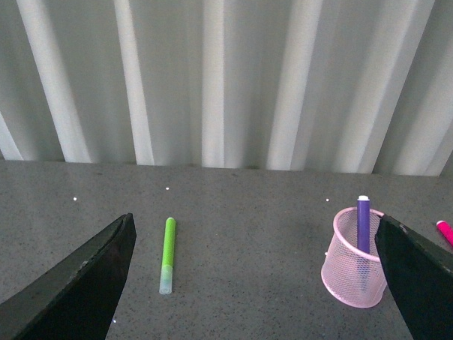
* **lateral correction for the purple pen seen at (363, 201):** 168 millimeters right
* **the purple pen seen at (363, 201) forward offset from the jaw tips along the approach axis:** 229 millimeters
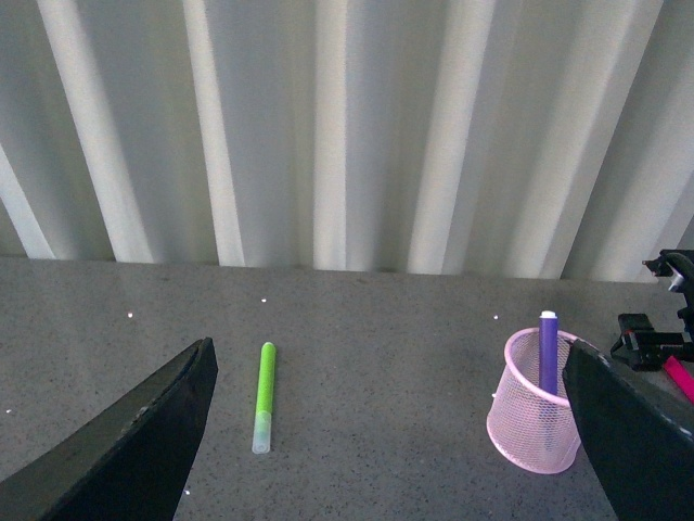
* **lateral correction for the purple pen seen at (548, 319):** 169 millimeters right
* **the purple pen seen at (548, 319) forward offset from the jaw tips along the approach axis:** 229 millimeters
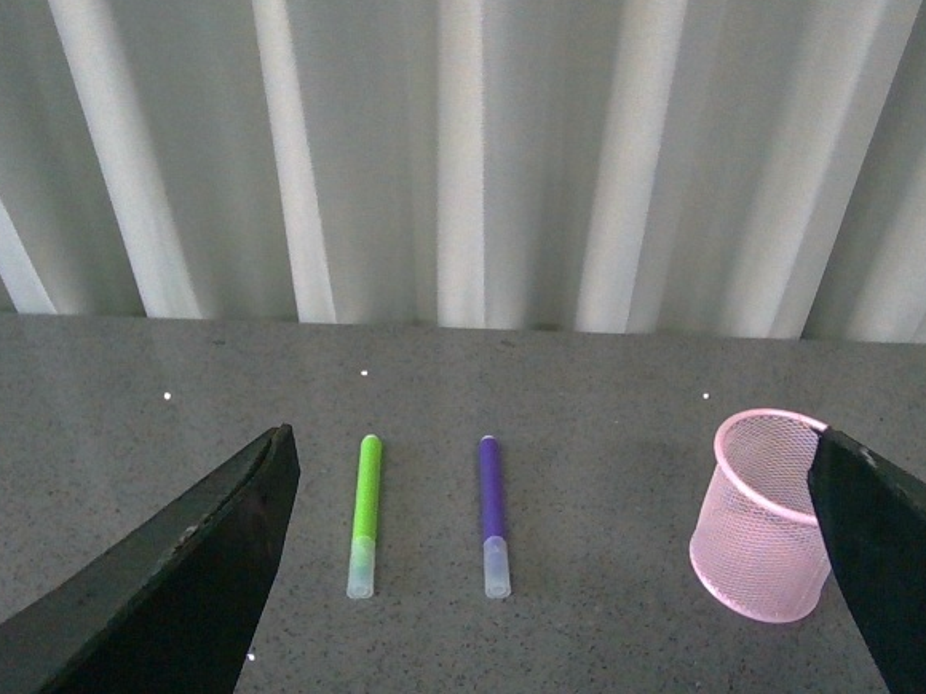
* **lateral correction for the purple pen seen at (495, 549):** 5 millimeters left
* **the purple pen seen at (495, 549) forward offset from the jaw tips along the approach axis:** 203 millimeters
